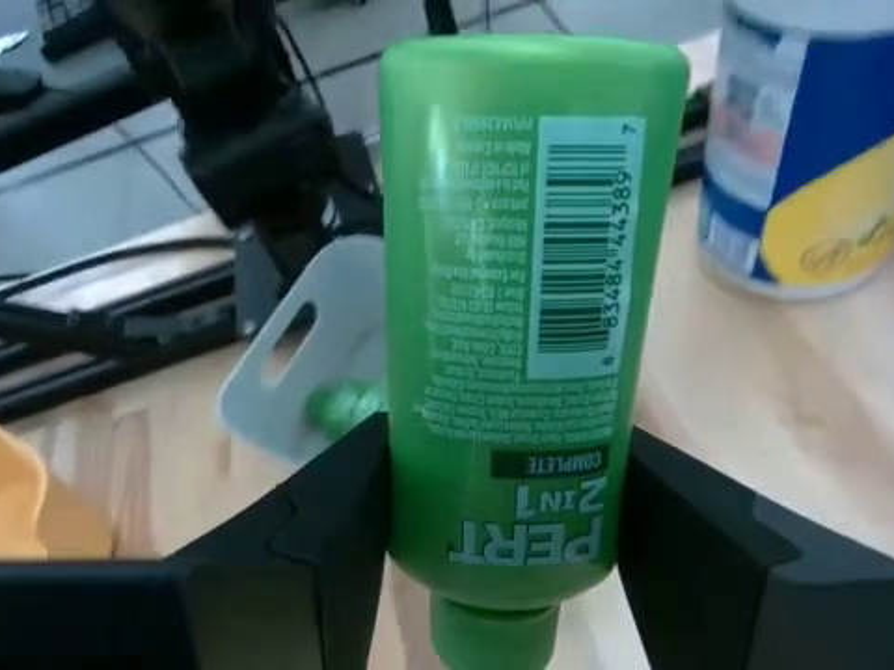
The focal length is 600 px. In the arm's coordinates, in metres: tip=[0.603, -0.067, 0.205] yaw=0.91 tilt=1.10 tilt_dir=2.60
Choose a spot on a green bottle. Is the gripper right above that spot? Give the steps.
Green bottle: at (533, 120)
Going straight down, the gripper lands at: (498, 441)
Error right in the image ≈ 0.014 m
Error up in the image ≈ 0.005 m
Image right, in the arm's axes = (cos(yaw), sin(yaw)) = (cos(0.91), sin(0.91)) = (0.614, 0.790)
Image up, in the arm's axes = (-sin(yaw), cos(yaw)) = (-0.790, 0.614)
Move = error right × image right + error up × image up = 0.014 × (0.614, 0.790) + 0.005 × (-0.790, 0.614) = (0.005, 0.014) m
Target = tip + move = (0.603, -0.067) + (0.005, 0.014) = (0.608, -0.053) m
Distance to move = √(0.005² + 0.014²) = 0.015 m
Lined up (within 0.02 m)? 0.015 < 0.02, so yes
